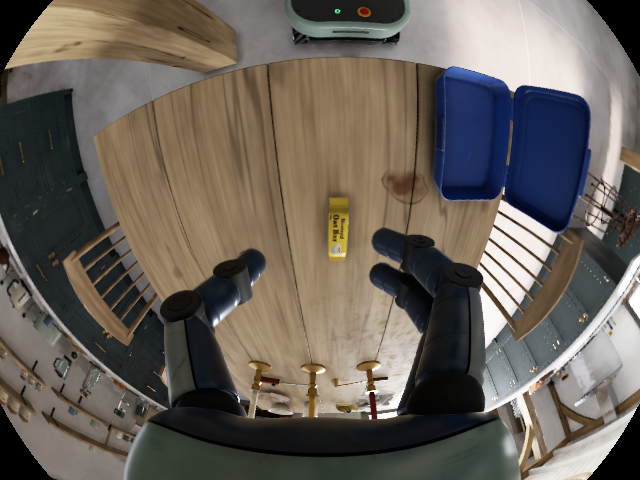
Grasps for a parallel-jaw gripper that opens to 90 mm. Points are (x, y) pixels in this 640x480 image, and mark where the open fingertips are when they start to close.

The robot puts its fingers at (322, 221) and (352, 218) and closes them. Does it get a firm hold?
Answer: Yes

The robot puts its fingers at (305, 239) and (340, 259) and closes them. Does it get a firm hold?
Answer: No

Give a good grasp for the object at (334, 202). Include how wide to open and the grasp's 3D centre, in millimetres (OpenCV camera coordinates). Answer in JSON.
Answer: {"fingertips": [[322, 230], [352, 230]], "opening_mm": 54, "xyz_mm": [30, -17, 375]}

